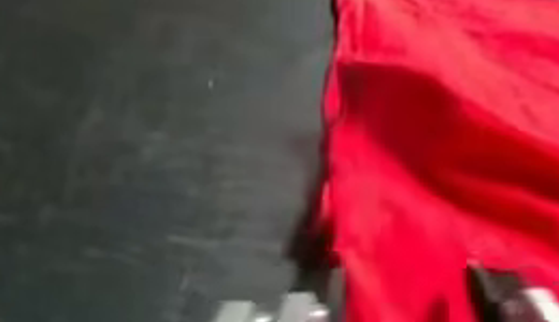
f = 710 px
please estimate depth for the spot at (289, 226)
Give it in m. 0.260
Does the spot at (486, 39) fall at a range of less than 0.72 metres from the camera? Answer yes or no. yes
